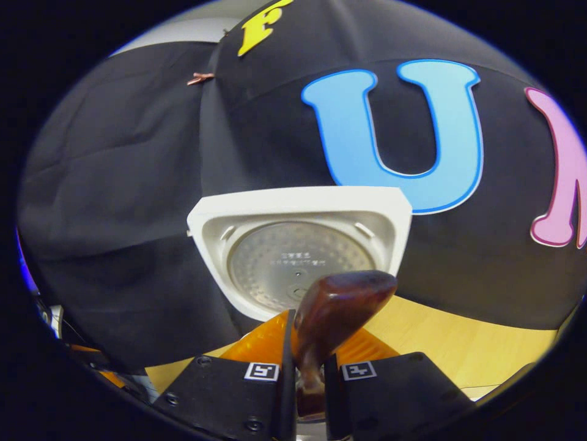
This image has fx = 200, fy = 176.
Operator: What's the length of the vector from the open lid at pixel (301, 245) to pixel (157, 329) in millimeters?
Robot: 534 millimetres.
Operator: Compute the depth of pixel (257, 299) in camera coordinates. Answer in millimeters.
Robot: 227 millimetres.
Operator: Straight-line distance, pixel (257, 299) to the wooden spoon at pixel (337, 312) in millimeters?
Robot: 192 millimetres.
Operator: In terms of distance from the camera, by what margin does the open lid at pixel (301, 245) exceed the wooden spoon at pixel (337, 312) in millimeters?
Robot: 119 millimetres.
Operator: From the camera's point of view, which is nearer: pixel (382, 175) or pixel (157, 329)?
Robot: Pixel (382, 175).
